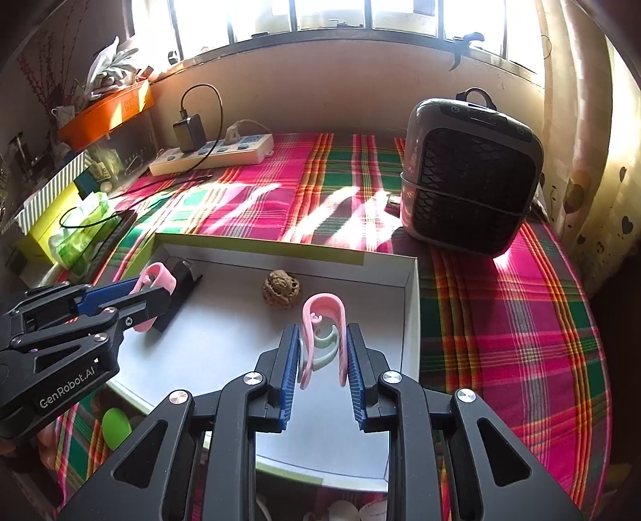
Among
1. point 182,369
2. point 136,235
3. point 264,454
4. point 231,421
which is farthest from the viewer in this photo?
point 136,235

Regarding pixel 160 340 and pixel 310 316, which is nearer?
pixel 310 316

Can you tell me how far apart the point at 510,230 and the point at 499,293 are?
0.057 metres

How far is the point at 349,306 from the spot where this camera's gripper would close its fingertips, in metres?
0.055

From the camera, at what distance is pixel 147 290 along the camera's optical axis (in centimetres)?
12.1

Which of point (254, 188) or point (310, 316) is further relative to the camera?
point (254, 188)

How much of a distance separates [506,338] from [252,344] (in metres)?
0.197

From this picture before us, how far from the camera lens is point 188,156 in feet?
1.183

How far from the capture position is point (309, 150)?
0.369 m

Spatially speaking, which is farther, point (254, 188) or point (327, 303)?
point (254, 188)

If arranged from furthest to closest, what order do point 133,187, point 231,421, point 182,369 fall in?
point 133,187 → point 182,369 → point 231,421

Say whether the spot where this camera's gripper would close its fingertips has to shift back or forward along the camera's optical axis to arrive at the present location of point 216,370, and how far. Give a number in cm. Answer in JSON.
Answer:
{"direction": "forward", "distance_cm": 2.3}

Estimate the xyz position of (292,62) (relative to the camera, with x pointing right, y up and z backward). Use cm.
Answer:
(-4.9, 39.4, -34.8)

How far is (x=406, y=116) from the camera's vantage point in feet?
1.272

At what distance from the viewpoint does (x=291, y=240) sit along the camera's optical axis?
0.231 meters

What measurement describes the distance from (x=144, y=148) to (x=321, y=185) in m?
0.495

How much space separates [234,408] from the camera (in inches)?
2.40

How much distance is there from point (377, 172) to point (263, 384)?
1.016 feet

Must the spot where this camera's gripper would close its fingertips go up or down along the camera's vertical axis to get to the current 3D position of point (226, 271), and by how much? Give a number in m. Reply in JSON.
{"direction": "up", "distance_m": 0.034}

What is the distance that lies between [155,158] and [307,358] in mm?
624

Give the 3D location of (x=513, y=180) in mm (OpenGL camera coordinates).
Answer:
(143, 65, -131)

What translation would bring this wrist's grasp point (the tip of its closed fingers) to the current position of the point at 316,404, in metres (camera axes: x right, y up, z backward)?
(-0.003, -0.048, -0.007)

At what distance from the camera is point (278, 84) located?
1.265 ft

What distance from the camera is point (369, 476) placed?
103 mm

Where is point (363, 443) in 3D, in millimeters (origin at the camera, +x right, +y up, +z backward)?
(27, -104, -118)

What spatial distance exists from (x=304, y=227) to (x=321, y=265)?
7.0 centimetres

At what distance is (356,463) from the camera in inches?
4.33
